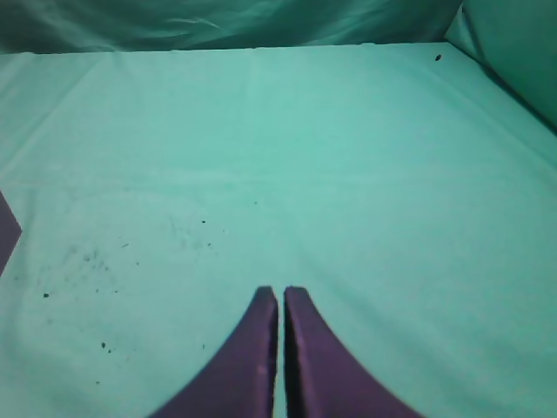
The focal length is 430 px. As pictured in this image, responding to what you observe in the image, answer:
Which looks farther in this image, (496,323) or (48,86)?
(48,86)

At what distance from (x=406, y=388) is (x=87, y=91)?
50.7 cm

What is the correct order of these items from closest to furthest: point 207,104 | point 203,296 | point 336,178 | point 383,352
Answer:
1. point 383,352
2. point 203,296
3. point 336,178
4. point 207,104

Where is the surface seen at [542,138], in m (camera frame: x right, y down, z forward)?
(0.249, -0.052, 0.409)

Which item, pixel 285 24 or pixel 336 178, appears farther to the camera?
pixel 285 24

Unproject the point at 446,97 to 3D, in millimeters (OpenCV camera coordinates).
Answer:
(187, -107, 484)

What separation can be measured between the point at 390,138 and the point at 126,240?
263mm

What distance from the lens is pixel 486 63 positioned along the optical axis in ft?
1.730

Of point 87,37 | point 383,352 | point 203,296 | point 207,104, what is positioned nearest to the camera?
point 383,352

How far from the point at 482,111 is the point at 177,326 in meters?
0.377

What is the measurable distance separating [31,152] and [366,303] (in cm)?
36.7

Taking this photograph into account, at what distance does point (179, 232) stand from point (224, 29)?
1.313 feet

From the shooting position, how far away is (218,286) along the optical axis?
0.292 m

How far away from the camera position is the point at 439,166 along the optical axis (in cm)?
38.6

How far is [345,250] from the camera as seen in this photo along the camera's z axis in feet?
1.026

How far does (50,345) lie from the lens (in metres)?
0.262

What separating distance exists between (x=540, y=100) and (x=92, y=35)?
599 millimetres

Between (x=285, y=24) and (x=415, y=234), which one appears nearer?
(x=415, y=234)

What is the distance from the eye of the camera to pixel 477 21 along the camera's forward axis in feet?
1.791

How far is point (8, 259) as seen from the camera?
1.054 ft

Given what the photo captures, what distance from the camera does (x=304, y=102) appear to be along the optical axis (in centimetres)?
49.7

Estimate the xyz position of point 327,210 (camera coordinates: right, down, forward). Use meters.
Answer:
(0.039, 0.014, 0.348)

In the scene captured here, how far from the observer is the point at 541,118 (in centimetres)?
43.8
